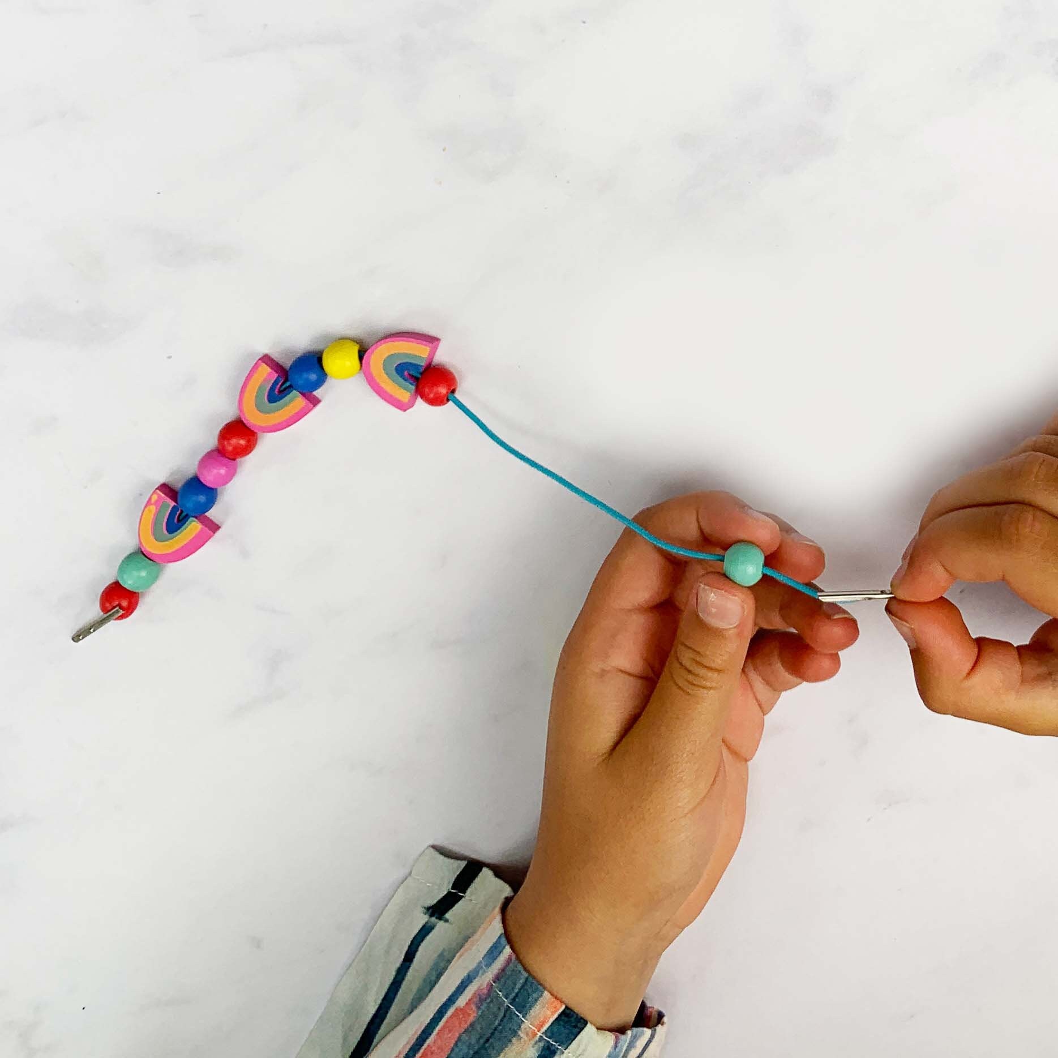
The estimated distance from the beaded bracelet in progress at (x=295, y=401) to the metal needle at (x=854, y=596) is 16.2 centimeters.
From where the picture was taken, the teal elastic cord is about 34.7 centimeters away.
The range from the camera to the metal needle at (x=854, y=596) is 32.8 centimeters.
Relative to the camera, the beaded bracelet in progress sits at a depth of 34.7 centimeters.
